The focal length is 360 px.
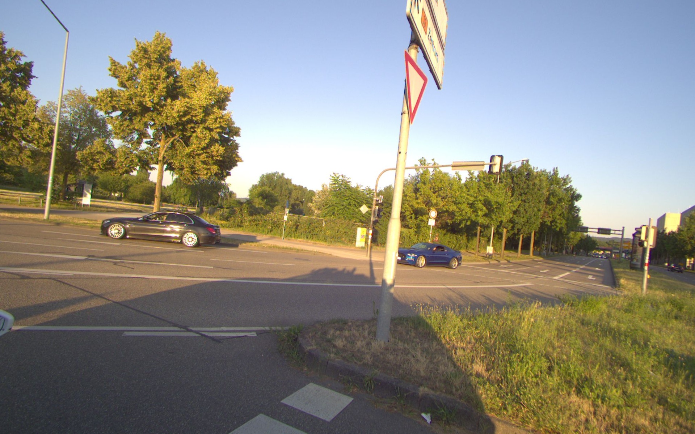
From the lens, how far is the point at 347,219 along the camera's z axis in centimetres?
3100

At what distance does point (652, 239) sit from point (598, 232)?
6825 centimetres

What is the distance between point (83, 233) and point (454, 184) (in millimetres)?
26695

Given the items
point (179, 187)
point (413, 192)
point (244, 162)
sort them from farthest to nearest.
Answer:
point (179, 187) > point (413, 192) > point (244, 162)

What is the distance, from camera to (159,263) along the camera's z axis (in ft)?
32.1

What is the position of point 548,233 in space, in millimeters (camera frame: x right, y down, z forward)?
(41007, 1423, 73234)

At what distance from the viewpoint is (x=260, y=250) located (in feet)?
61.1

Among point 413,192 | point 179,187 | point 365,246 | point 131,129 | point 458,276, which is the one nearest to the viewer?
point 458,276

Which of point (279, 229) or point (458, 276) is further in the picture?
point (279, 229)

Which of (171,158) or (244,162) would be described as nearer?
(171,158)

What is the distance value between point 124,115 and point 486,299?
21007 millimetres

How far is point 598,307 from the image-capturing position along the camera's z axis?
788 centimetres

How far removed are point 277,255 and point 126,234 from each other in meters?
6.26

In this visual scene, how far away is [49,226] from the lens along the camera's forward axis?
16.9m

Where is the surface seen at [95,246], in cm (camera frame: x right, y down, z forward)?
(-841, 63, 1183)

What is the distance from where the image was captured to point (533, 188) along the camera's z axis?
127 ft

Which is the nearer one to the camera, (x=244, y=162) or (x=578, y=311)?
(x=578, y=311)

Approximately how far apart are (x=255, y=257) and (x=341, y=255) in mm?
7571

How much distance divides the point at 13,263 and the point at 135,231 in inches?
293

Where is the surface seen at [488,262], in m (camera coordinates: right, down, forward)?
(12.42, 3.03, 31.73)

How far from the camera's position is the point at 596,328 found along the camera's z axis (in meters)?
6.56

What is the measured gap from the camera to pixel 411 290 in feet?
34.1

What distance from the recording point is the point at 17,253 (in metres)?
8.57
